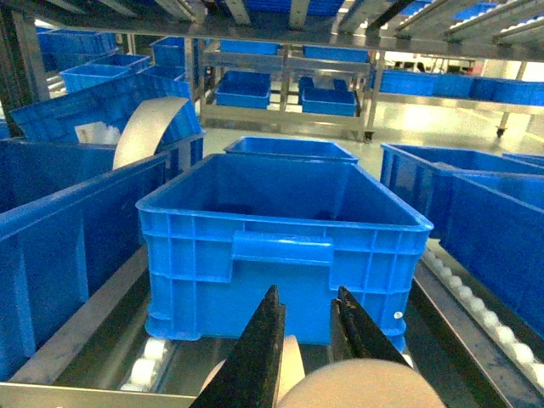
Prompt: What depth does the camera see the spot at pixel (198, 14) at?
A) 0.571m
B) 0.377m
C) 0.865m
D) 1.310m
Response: C

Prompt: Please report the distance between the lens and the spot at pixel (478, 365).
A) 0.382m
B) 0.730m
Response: A

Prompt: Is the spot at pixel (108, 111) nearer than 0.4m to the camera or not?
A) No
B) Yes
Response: A

